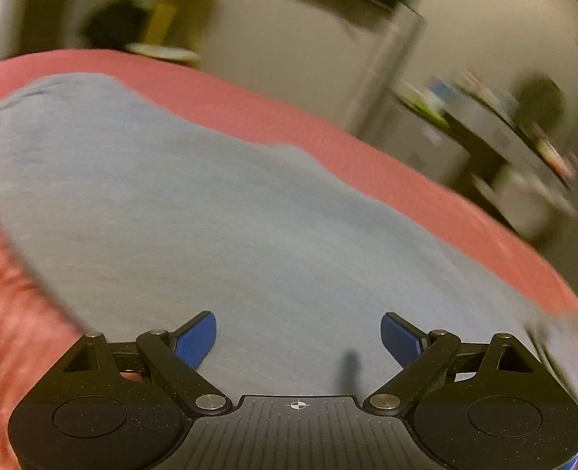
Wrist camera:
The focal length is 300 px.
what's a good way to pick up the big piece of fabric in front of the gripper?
pinch a raised fold or an edge of it and lift slowly so you don't grab the covering underneath.
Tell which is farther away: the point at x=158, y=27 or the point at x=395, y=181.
The point at x=158, y=27 is farther.
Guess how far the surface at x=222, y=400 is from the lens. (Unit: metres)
Depth: 0.06 m.
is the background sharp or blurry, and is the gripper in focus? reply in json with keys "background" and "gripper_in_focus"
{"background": "blurry", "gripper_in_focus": true}
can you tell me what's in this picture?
a black gripper with blue-tipped fingers is held over a large grey cloth spread out on a reddish-orange surface, with a blurry background behind.
